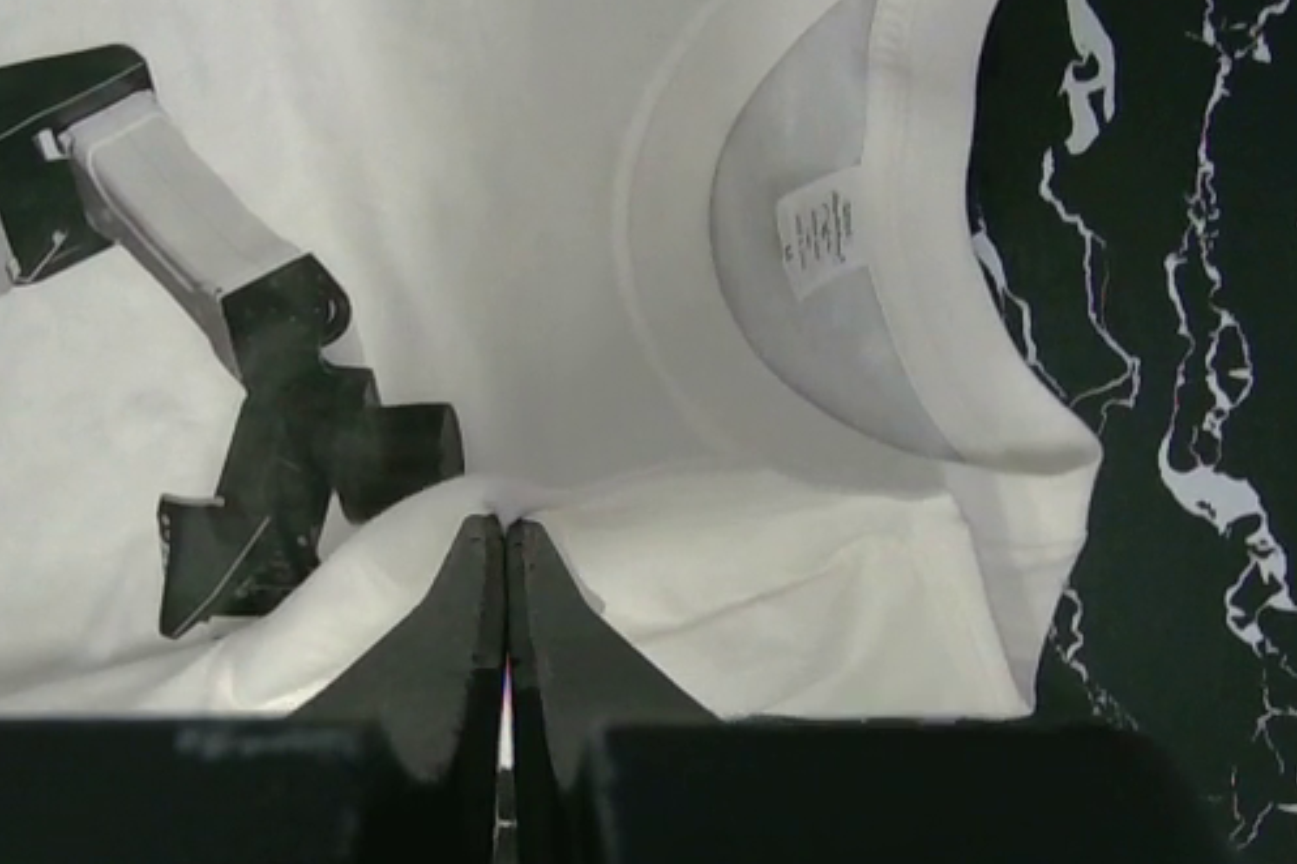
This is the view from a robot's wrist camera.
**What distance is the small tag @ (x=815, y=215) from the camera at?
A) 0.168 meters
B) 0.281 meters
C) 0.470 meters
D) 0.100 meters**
B)

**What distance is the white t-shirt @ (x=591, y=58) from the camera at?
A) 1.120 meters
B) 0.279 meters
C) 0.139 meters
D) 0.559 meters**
B)

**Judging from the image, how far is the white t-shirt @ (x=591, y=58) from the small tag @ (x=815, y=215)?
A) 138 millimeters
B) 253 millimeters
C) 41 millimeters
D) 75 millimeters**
D)

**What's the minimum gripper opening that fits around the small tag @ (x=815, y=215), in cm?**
2.0 centimeters.

